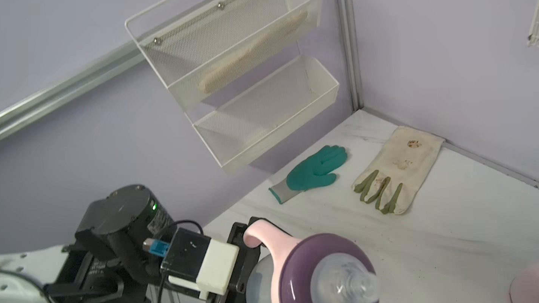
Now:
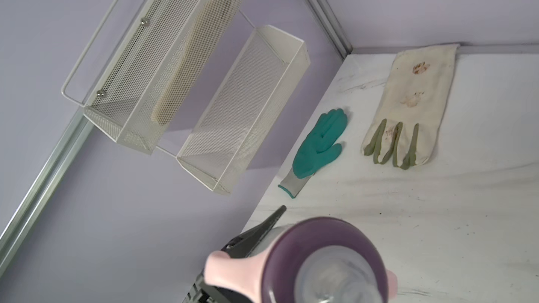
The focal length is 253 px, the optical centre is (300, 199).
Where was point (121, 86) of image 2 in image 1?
[176, 44]
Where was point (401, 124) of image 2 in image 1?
[389, 178]
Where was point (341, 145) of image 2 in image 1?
[336, 176]
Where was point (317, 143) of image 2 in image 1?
[315, 167]
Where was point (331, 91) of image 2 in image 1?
[337, 131]
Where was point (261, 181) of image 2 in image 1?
[253, 179]
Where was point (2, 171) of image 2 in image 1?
[29, 61]
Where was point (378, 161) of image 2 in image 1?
[364, 200]
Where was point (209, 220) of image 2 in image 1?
[193, 194]
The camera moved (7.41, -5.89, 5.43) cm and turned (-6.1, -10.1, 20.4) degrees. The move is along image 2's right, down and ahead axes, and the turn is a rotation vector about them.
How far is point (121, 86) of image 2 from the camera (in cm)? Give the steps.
Same point in image 1: (176, 44)
Lens distortion: small, but non-square pixels can throw off triangulation
Depth by eye ≈ 45.5 cm
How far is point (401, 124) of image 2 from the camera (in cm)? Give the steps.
Same point in image 1: (389, 178)
Lens distortion: small
Corrected for the turn = (389, 178) rotated by (6.1, 10.1, -20.4) degrees = (425, 107)
Disparity in x = 425 − 401 = 24 px
Pixels from centre = 425 − 300 = 125 px
Depth = (focal length × move right − pixels from centre × move ahead) / disparity = (253 × 7.41 − 125 × 5.43) / 24 = (1874.73 − 678.75) / 24 = 1195.98 / 24 = 49.8 cm
